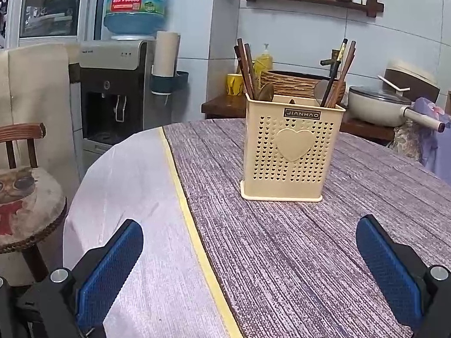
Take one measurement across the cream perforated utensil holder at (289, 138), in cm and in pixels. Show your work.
Real size ≈ 13.3 cm
Edges: (244, 146), (332, 152)
Size in pixels = √((332 − 244)² + (152 − 146)²) = 88 px
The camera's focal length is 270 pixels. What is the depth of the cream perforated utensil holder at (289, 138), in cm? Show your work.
Depth = focal length × real size / size in pixels = 270 × 13.3 / 88 = 40.8 cm
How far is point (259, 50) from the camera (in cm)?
139.5
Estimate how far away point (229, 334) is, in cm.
18.3
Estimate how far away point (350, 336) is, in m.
0.180
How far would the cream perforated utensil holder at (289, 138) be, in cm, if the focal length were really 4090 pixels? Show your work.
Depth = focal length × real size / size in pixels = 4090 × 13.3 / 88 = 618.1 cm
